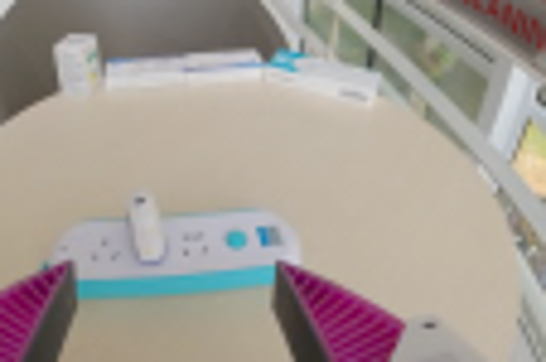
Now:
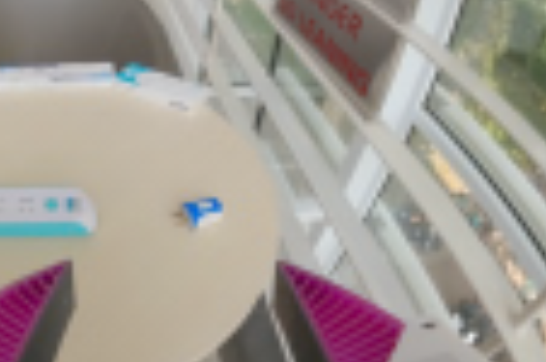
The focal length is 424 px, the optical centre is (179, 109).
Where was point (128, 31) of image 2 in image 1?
[239, 29]
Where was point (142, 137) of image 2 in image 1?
[321, 136]
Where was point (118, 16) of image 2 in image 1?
[226, 14]
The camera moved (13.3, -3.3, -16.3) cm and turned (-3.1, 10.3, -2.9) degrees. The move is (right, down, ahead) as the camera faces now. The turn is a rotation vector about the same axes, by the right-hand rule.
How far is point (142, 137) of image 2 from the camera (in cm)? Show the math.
In image 1: (321, 136)
Lens distortion: too large to triangulate
Estimated depth ≈ 65.6 cm
